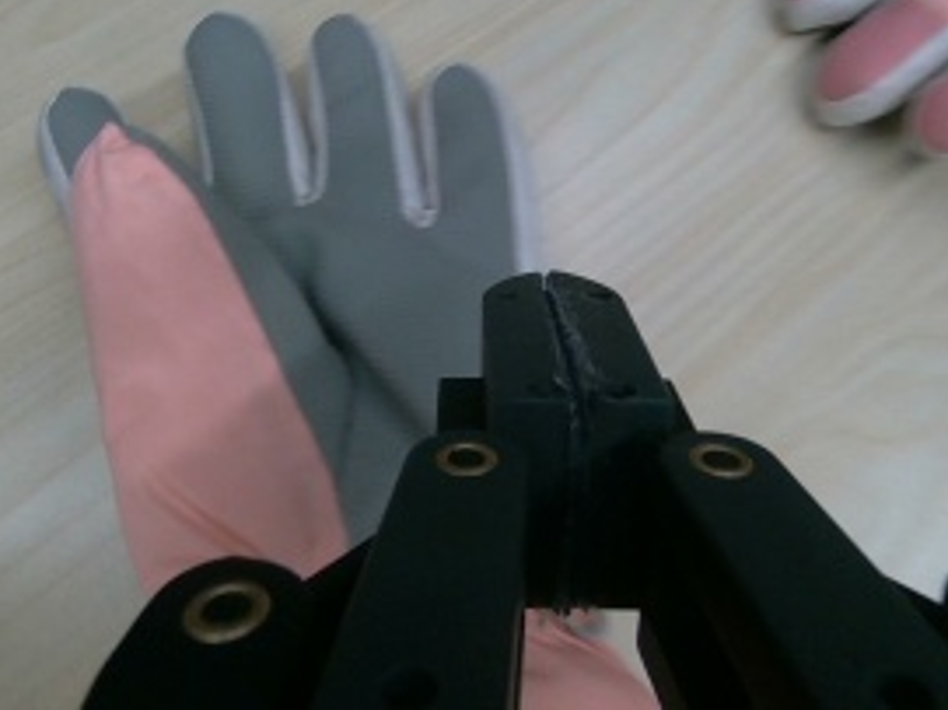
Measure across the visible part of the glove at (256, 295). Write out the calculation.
True size ≈ 10.0 cm
Endpoints: (91, 332), (538, 234)
Apparent size = √((538 - 91)² + (332 - 234)²) = 458 px
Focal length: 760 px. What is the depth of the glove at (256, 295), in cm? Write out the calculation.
Depth = focal length · true size / apparent size = 760 · 10.0 / 458 = 16.6 cm
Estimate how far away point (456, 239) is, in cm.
17.9
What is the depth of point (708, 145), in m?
0.229
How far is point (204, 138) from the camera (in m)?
0.188
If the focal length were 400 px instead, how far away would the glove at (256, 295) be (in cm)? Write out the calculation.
Depth = focal length · true size / apparent size = 400 · 10.0 / 458 = 8.7 cm
